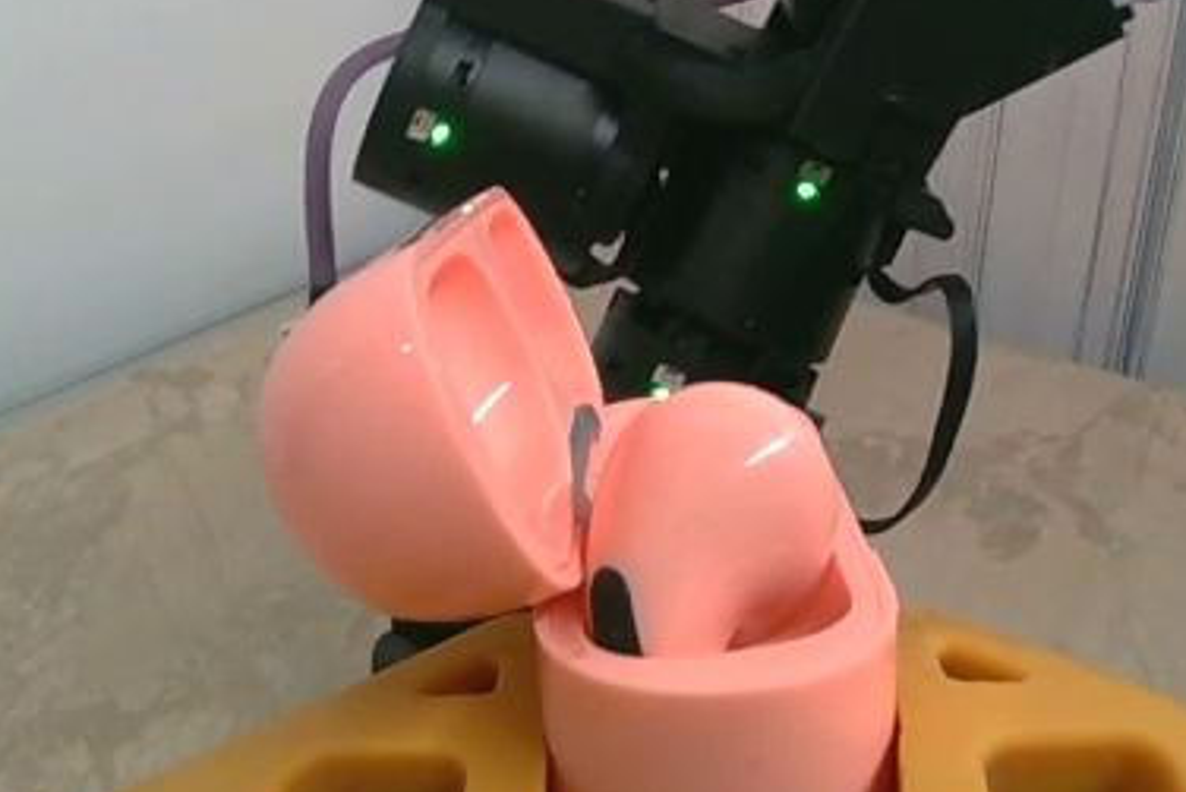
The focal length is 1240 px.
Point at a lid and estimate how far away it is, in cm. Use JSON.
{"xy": [436, 405], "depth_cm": 6.3}
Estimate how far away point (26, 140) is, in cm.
71.5
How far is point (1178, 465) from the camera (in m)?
0.656
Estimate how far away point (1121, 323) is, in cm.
81.6
